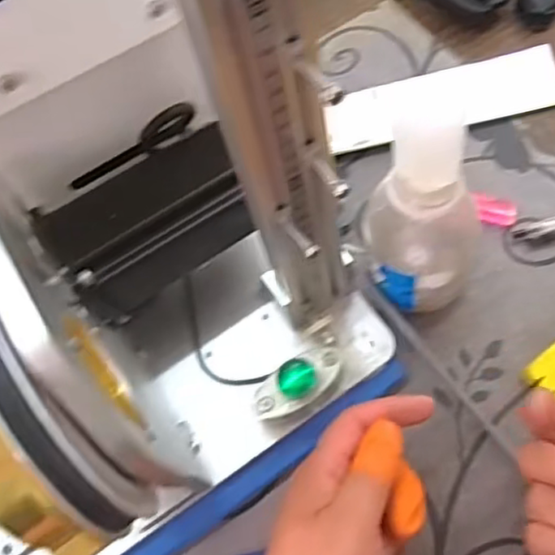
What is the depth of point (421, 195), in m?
0.350
